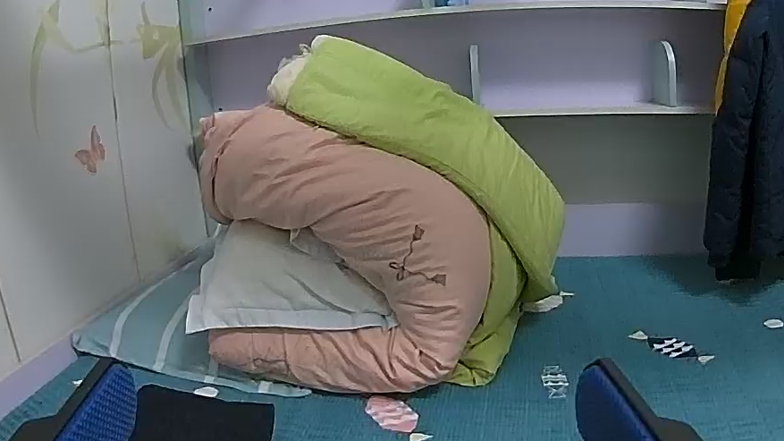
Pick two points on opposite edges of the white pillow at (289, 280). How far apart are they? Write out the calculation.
Physical size ~ 15.7 cm
Edge pixels: (289, 235), (290, 328)
Size in the image = sqrt((290 - 289)**2 + (328 - 235)**2) = 93 px
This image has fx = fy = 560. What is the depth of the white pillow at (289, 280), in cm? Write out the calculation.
Depth = focal length * physical size / size in the image = 560 * 15.7 / 93 = 94.5 cm
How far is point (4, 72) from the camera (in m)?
0.816
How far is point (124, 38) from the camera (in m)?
1.142
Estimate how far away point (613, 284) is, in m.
1.142
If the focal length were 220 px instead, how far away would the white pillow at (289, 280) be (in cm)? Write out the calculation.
Depth = focal length * physical size / size in the image = 220 * 15.7 / 93 = 37.1 cm
